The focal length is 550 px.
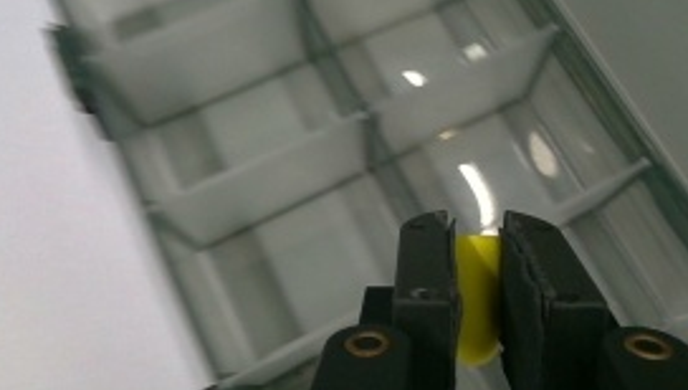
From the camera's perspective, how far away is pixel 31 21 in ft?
0.718

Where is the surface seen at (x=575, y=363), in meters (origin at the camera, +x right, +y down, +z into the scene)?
(0.030, 0.022, 0.068)

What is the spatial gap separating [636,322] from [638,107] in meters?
0.075

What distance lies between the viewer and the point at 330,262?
7.06 inches

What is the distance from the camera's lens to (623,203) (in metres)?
0.175

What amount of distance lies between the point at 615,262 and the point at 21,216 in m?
0.196

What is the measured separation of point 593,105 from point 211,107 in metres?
0.128

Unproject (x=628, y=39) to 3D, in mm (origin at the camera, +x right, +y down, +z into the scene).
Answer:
(105, -58, 193)

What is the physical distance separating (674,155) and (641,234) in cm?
3.1

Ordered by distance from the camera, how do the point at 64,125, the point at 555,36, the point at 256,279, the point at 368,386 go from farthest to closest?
the point at 64,125
the point at 256,279
the point at 555,36
the point at 368,386

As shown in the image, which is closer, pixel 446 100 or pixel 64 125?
pixel 446 100

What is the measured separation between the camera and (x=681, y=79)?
0.186m

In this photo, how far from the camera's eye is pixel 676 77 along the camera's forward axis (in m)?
0.187

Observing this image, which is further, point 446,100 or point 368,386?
point 446,100

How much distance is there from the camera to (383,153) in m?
0.172

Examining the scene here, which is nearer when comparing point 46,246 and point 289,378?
point 289,378

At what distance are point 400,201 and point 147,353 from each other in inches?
3.62

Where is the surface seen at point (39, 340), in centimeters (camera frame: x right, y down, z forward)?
(-9.3, 4.5, 18.0)

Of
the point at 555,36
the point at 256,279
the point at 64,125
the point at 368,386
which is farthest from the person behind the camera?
the point at 64,125

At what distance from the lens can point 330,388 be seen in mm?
61

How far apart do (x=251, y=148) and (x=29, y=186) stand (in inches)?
2.92

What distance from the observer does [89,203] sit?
0.193 m

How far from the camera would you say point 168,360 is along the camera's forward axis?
0.175m
